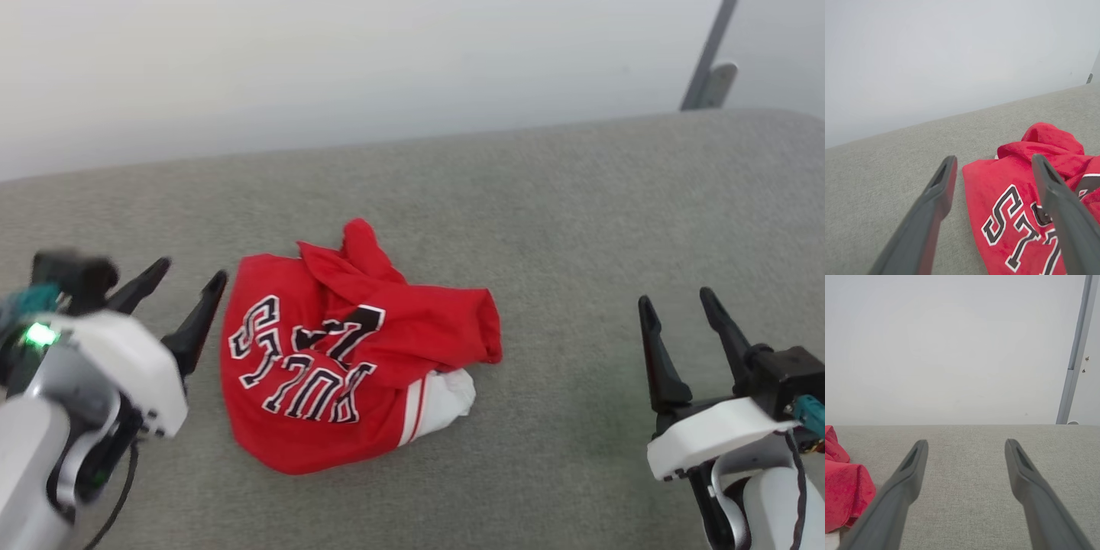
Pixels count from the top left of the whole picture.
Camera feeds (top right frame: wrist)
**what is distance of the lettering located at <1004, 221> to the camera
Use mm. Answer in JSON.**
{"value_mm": 205}

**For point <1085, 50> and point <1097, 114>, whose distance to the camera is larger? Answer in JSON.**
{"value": "point <1085, 50>"}

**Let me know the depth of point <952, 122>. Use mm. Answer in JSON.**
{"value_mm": 403}

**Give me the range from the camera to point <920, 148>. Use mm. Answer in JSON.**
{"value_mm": 358}

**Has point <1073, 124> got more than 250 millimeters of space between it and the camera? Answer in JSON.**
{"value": true}

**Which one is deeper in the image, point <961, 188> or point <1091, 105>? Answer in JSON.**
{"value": "point <1091, 105>"}

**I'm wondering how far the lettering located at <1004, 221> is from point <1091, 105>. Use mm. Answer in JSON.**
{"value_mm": 352}

